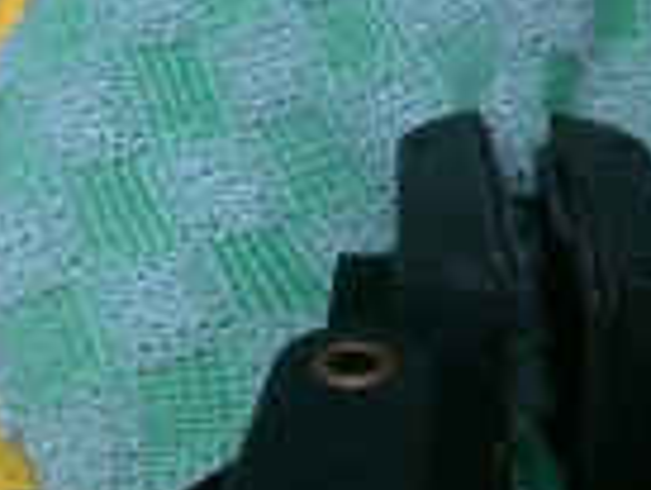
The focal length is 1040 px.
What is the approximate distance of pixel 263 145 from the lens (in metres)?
0.126

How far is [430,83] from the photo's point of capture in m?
0.123

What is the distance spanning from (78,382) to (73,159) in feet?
0.103

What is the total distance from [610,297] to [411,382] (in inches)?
0.71

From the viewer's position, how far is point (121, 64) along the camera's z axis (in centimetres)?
14.0

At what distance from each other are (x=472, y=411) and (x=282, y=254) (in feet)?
0.138

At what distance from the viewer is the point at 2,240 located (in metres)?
0.132

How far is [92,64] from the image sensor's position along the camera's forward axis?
0.142 m

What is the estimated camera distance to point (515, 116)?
0.371 ft

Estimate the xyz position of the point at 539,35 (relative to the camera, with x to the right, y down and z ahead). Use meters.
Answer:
(0.026, -0.025, 0.121)

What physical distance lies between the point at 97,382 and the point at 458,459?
4.9 centimetres

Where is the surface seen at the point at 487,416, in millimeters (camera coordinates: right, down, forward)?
(12, 13, 79)

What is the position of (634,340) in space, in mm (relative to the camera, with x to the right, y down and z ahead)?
(23, 7, 75)

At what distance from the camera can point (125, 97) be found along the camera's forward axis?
0.136m

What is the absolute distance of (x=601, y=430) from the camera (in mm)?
77

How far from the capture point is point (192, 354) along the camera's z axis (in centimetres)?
11.2
